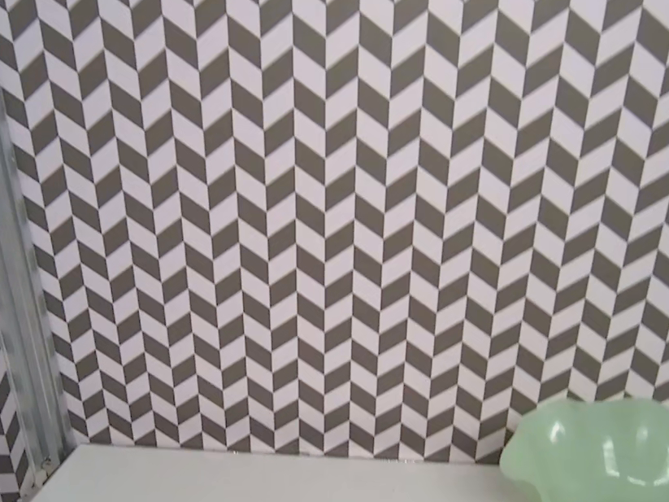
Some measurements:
Q1. Can you see whether the point at column 391, row 25 or the point at column 164, row 421 is farther from the camera?
A1. The point at column 164, row 421 is farther.

Q2. How far into the scene is the point at column 558, row 467, counting from the camera?
A2. About 460 mm.

Q3. Estimate, in the real 3D scene, the distance from the point at column 284, row 49 to the point at column 164, row 421.
A3. Best guess: 346 mm.

